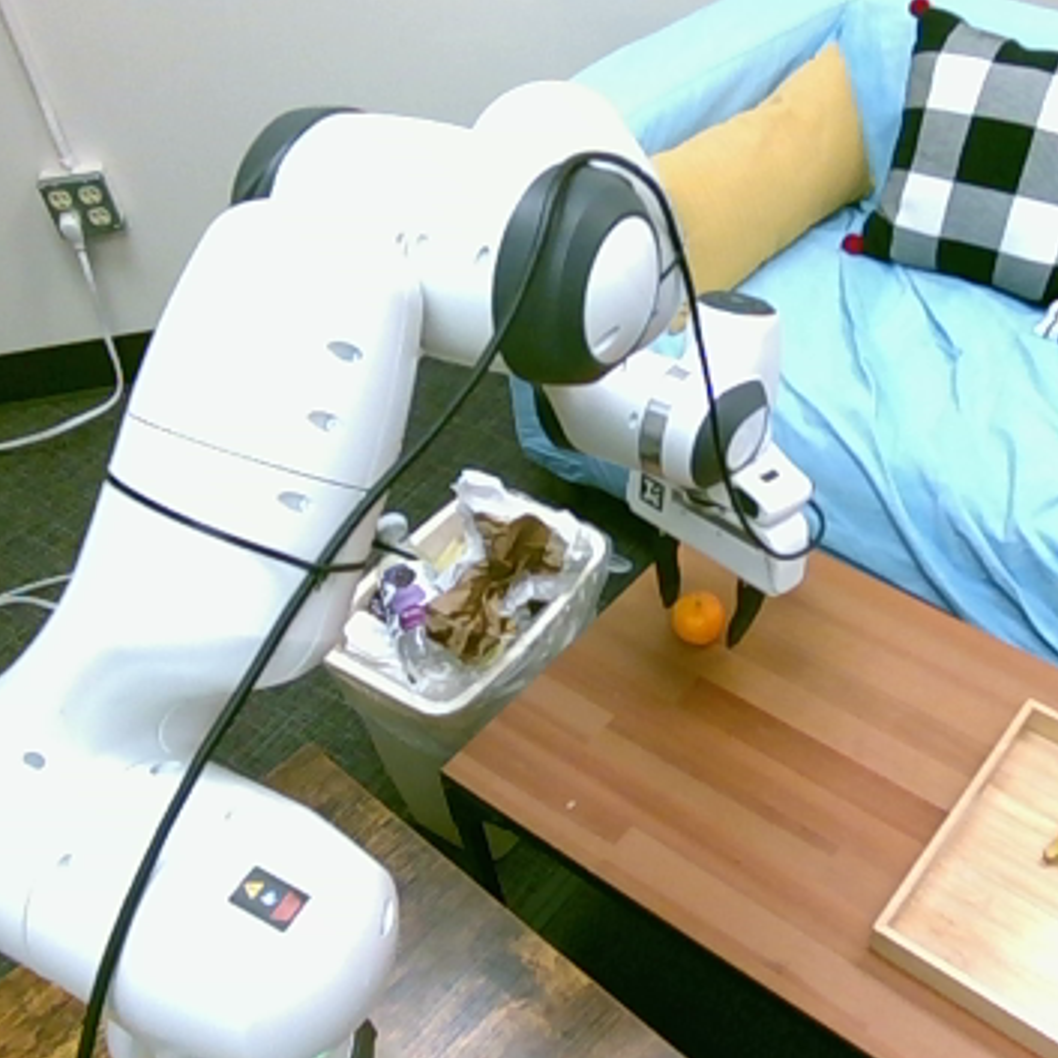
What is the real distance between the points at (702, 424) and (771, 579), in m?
0.21
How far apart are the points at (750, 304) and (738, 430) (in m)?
0.12
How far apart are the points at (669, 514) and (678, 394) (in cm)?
22.7
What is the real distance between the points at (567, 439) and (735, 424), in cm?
14.1
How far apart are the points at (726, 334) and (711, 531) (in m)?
0.22
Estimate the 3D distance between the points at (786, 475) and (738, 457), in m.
0.12
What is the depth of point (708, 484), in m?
0.96
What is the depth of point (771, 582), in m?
1.10
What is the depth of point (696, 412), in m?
0.94
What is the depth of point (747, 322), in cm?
97.7
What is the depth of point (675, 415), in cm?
94.1
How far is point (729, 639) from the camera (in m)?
1.19
